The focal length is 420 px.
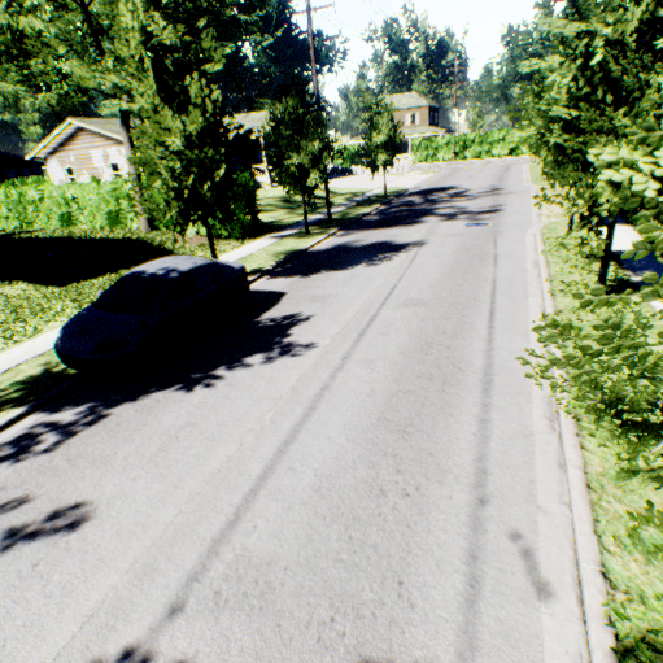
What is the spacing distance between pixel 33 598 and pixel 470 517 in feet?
15.3

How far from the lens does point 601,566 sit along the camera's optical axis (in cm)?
373

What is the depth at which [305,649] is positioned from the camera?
11.4ft

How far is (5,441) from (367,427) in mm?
5963

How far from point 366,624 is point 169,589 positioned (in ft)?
6.64

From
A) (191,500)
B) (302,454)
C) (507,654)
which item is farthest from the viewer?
(302,454)

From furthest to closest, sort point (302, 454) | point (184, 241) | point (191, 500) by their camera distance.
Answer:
point (184, 241) → point (302, 454) → point (191, 500)

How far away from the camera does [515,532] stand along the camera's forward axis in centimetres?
429

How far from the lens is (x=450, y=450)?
5.55 m

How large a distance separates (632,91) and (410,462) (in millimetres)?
8136

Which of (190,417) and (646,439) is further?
(190,417)

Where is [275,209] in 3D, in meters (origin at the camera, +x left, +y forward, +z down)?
(3.66, 28.18, -8.05)

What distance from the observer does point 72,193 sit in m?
24.0

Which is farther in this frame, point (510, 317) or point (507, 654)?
point (510, 317)

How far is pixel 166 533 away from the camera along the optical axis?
15.7 feet

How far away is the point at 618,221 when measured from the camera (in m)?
16.4

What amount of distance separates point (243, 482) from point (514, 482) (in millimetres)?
3441

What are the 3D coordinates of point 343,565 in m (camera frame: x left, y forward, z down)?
(-0.13, 4.17, 2.41)

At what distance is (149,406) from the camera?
7.44 meters

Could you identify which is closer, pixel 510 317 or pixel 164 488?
pixel 164 488

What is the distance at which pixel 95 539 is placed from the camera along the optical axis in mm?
4835

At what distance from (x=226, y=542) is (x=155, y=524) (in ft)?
3.28

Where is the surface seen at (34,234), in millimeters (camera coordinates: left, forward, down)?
(16505, 23952, -5360)
